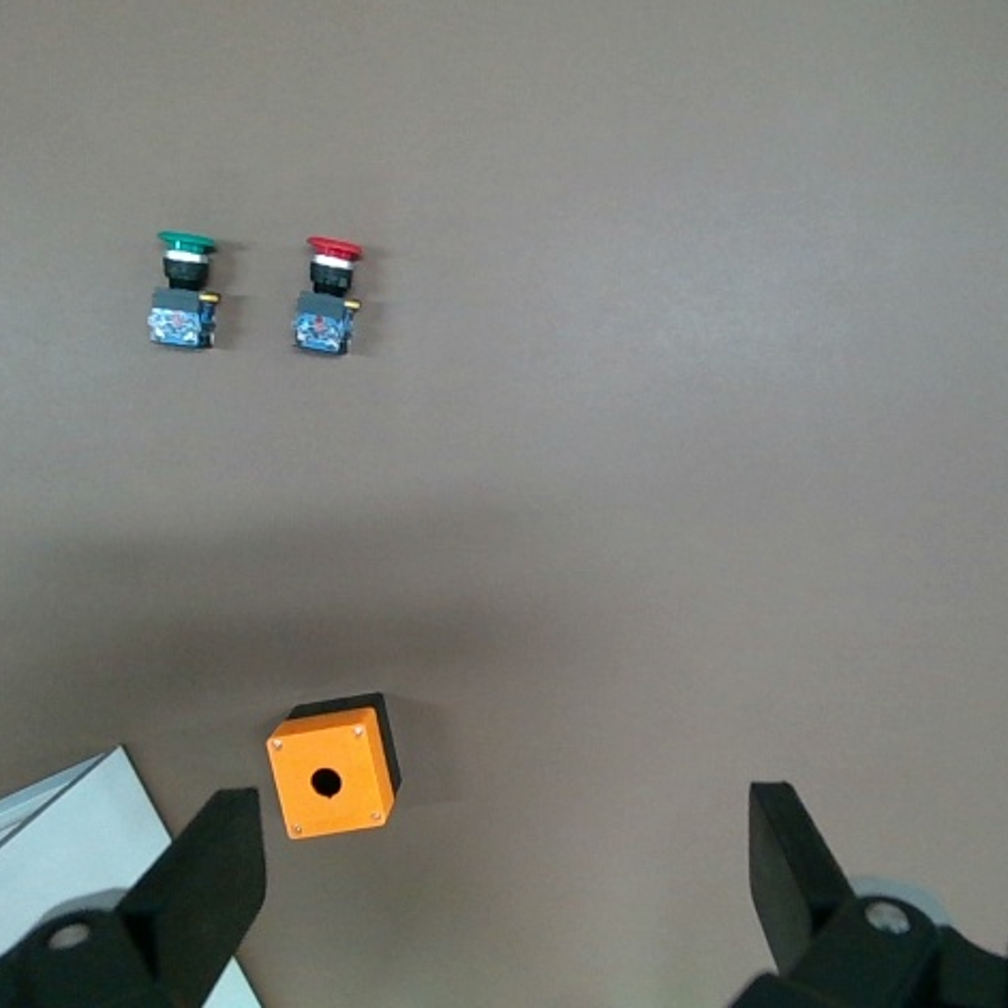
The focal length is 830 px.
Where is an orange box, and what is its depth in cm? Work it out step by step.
Location: (334, 767)
Edges: (323, 703), (345, 832)
Span in the image = √((345 − 323)² + (832 − 703)²) = 131 px
Physical span ≈ 9.4 cm
Distance from the camera = focal length × physical span ÷ span in the image = 830 × 9.4 ÷ 131 = 59.6 cm
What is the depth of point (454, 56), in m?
0.581
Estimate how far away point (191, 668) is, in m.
0.639
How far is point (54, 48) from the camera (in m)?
0.579
